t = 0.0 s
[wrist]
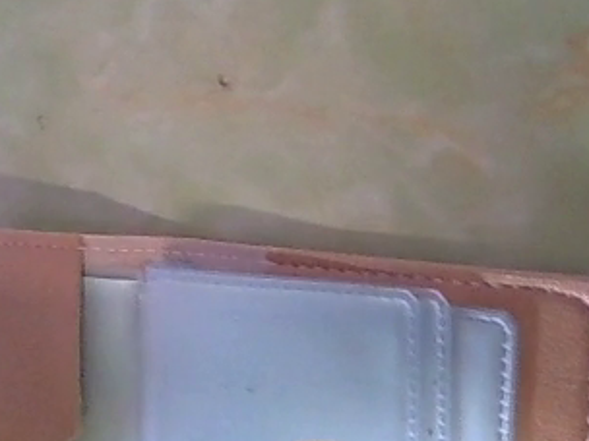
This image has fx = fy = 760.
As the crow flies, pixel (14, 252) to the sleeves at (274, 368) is 0.069 m.
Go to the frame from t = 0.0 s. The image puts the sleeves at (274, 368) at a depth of 0.137 m.
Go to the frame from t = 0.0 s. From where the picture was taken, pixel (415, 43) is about 0.123 m away.
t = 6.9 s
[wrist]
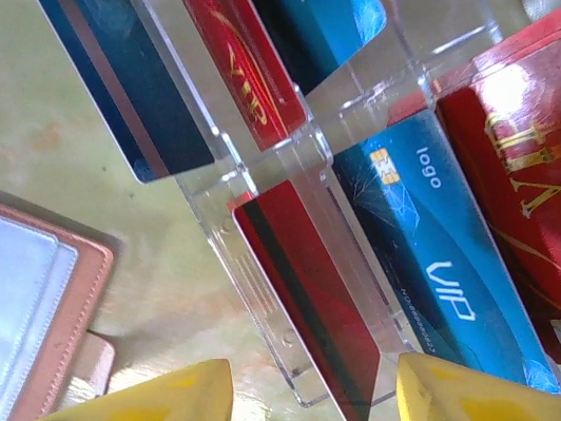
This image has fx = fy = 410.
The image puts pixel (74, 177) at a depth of 0.191 m.
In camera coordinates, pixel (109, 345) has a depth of 0.194 m.
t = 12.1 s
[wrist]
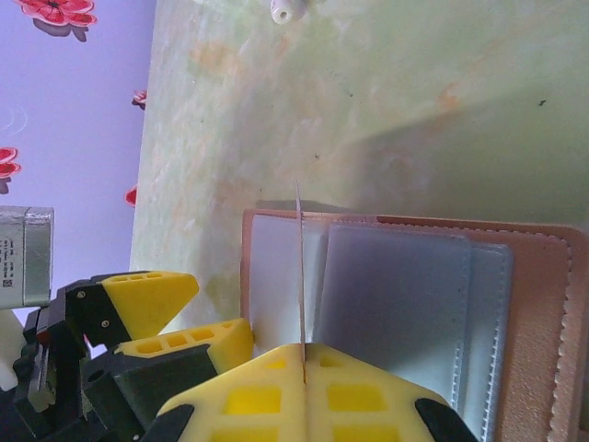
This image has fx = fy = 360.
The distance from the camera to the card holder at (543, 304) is 0.075 m.
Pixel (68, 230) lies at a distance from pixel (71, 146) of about 0.140 m.
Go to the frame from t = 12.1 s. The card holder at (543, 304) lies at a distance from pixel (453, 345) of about 0.023 m.
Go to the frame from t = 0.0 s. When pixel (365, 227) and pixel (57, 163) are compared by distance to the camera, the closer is pixel (365, 227).
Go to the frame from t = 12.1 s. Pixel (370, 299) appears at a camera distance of 0.113 m.
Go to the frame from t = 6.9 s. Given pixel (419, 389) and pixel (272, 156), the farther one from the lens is pixel (272, 156).
